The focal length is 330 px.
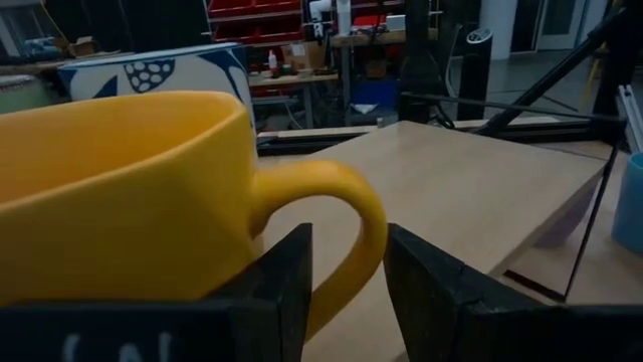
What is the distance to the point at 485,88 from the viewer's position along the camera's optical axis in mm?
1720

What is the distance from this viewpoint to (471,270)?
0.236 feet

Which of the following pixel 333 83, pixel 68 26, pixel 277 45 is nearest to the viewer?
pixel 333 83

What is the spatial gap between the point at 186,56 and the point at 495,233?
179mm

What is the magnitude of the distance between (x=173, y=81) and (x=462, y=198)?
184 millimetres

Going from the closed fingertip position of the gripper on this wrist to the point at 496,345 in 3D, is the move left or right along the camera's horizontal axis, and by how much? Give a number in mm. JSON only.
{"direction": "right", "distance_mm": 17}

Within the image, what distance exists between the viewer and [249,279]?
0.221ft

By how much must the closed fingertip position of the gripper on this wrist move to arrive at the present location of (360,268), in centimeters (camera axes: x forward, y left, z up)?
(-1.4, -0.1, -0.6)

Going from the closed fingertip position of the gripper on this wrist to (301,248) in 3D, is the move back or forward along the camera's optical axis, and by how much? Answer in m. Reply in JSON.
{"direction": "back", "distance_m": 0.025}

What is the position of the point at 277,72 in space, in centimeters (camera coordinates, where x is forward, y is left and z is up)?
(306.5, 43.3, 104.9)

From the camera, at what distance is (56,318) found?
0.111 ft

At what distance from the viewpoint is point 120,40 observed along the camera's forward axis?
3997 mm

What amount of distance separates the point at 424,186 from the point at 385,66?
9.565ft

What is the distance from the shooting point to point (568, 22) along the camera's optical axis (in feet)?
16.296

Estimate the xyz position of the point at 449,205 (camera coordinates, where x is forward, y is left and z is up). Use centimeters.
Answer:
(21.1, -8.2, -1.4)

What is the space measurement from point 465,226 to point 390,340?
9.2 cm

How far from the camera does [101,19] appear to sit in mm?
3927

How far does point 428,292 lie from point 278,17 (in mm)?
3950

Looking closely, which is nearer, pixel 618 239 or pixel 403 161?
pixel 403 161

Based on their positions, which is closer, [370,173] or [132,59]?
[132,59]

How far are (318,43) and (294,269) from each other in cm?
310.4

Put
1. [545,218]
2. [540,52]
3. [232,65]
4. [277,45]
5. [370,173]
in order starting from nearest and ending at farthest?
[232,65] → [545,218] → [370,173] → [277,45] → [540,52]

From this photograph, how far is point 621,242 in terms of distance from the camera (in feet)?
1.232

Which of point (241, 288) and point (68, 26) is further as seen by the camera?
point (68, 26)

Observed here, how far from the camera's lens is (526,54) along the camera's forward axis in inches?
212.86

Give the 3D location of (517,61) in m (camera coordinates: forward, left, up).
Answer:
(5.242, -3.160, 1.989)

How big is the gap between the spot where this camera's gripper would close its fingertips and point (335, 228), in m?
0.090
